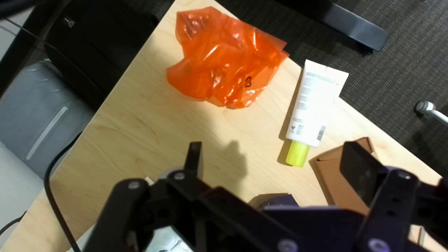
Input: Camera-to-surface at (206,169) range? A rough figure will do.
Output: Approx. 338mm.
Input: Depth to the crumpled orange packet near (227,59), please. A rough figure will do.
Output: Approx. 285mm.
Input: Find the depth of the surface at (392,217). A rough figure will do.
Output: Approx. 83mm.
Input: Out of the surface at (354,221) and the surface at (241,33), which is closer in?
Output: The surface at (354,221).
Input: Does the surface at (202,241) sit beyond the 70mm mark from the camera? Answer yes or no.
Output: Yes.
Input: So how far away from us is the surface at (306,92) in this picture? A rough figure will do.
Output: Approx. 302mm.
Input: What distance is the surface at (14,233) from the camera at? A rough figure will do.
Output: Approx. 370mm.
